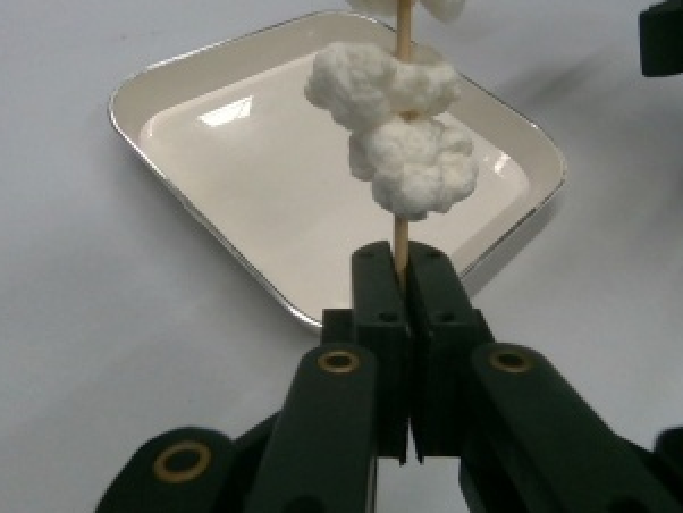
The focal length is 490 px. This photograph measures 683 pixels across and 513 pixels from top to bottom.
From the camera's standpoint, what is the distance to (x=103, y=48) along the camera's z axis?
235 mm

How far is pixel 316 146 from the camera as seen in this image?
0.707ft

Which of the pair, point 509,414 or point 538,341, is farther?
point 538,341

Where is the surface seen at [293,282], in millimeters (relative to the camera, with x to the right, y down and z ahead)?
(-16, 9, 172)

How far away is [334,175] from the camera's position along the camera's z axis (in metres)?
0.21

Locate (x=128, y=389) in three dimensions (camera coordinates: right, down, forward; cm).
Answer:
(-6.2, 3.8, 14.3)

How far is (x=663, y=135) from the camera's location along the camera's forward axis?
10.67 inches

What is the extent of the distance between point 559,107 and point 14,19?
28.3cm

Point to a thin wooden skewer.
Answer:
(402,225)

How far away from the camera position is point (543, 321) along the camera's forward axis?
0.18m

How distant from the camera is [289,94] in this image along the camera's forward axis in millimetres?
234

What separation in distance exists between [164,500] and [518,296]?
0.527 ft

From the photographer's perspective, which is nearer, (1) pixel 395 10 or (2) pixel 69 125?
(1) pixel 395 10

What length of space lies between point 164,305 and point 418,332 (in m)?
0.10

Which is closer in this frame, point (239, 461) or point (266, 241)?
point (239, 461)

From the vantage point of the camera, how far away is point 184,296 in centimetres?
16.4

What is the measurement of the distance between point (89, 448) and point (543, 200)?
177mm

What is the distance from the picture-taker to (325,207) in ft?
0.64

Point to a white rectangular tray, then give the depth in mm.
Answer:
[205, 107], 219 mm
